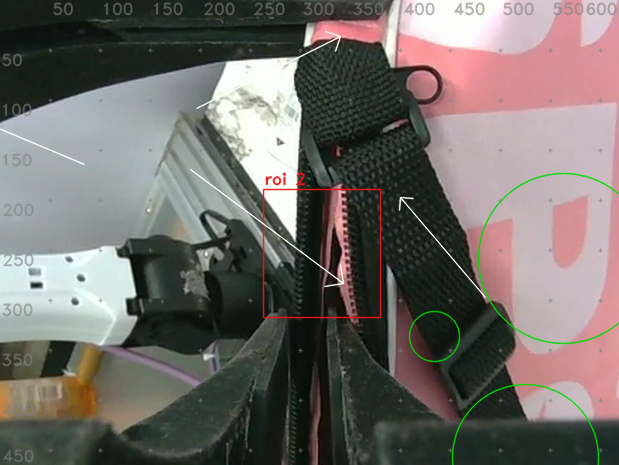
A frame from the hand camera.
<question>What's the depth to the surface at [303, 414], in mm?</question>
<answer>132</answer>
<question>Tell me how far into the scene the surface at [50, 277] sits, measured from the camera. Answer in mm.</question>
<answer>389</answer>
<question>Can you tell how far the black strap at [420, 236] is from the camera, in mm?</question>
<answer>123</answer>
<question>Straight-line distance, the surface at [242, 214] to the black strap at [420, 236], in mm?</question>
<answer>470</answer>
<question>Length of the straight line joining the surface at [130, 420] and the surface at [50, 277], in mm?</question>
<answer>419</answer>
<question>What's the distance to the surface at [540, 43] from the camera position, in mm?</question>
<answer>146</answer>
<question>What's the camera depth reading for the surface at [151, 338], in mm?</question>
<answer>438</answer>
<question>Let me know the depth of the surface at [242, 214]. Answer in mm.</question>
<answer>583</answer>
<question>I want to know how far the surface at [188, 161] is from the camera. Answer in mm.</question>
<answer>683</answer>
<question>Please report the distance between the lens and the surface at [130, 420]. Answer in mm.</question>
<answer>740</answer>
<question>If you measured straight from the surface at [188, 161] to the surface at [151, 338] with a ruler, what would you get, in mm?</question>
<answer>298</answer>
